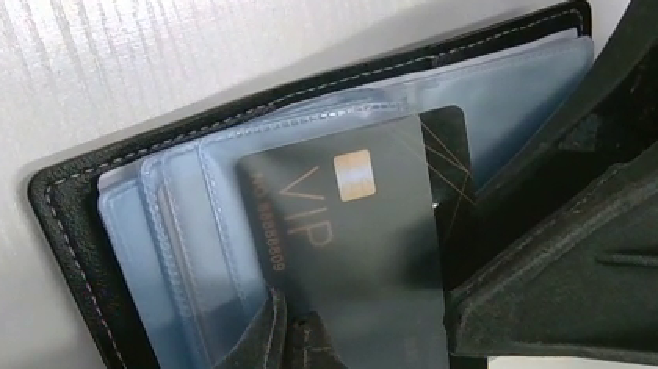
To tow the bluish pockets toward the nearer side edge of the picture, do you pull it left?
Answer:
Yes
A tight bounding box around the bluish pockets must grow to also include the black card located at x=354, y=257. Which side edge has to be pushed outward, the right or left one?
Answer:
Right
